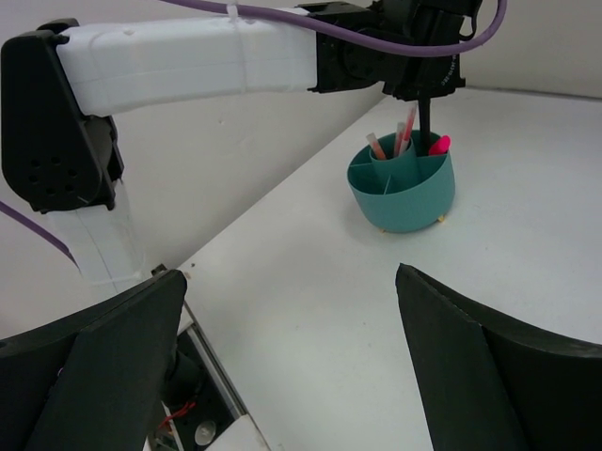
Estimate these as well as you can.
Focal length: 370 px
What depth would a depth sensor at the camera report for the pink marker seen at column 438, row 144 in cm?
Answer:
Roughly 48.3 cm.
What distance separates the teal cup seen at column 404, row 192 from the camera in cm?
Answer:
Roughly 48.5 cm.
farther from camera: point column 147, row 352 or point column 23, row 20?
Answer:
Point column 23, row 20.
Find the depth of point column 479, row 158. Report lengths in cm.
Answer:
Roughly 60.6 cm.
whether point column 435, row 374 is farther from the viewer than point column 251, row 251
Answer:
No.
Distance of point column 546, row 351 from camera < 15 cm?
Answer:
Yes.
Checking: how far is the teal cup seen at column 404, row 192 from point column 546, row 351 in cm?
Answer:
Roughly 43.6 cm.
